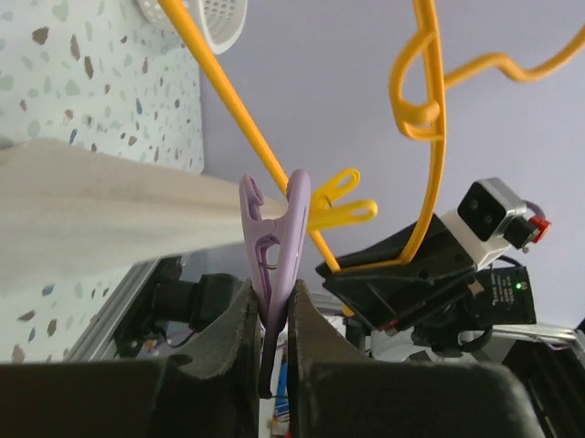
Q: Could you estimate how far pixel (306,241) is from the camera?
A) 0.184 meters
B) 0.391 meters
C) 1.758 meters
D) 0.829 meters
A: D
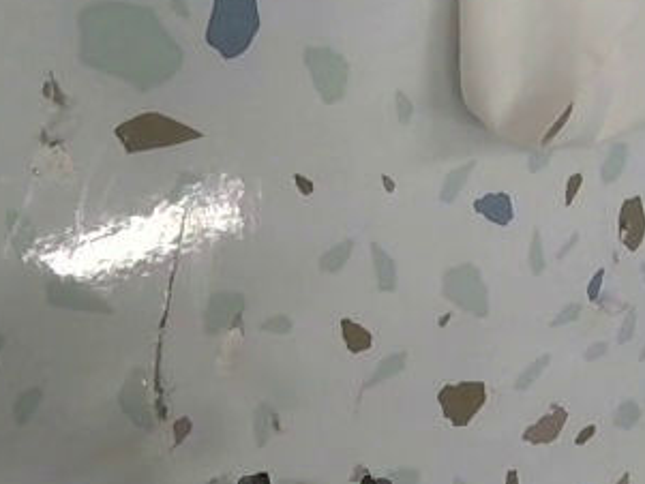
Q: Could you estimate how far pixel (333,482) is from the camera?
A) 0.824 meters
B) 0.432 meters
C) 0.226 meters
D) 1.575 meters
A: C
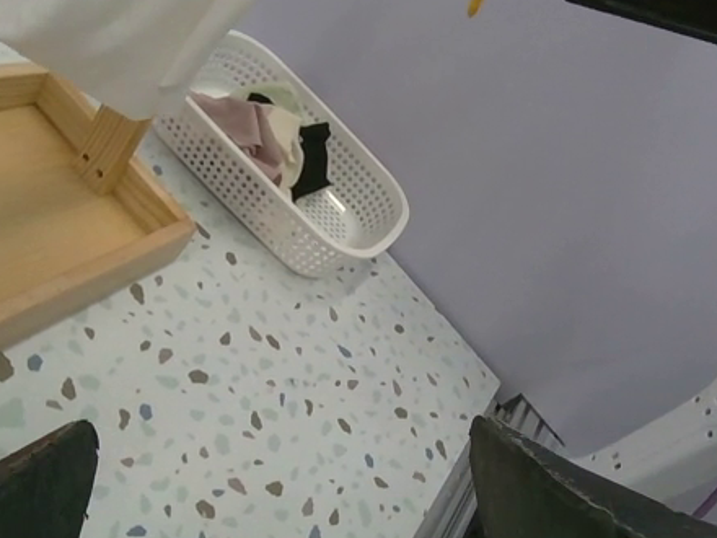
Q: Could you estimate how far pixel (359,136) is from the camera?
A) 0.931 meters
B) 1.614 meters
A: A
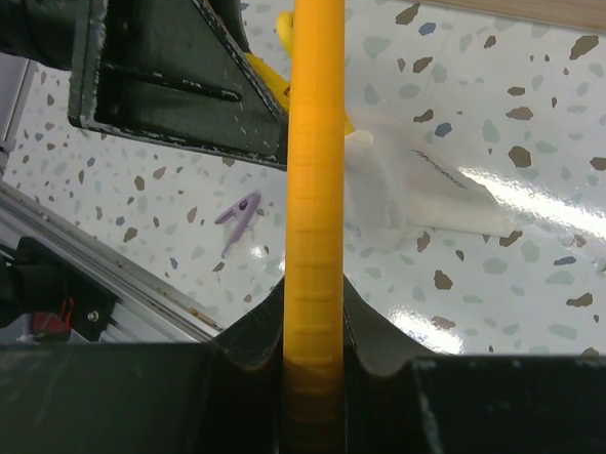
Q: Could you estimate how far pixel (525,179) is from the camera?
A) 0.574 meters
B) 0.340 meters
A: B
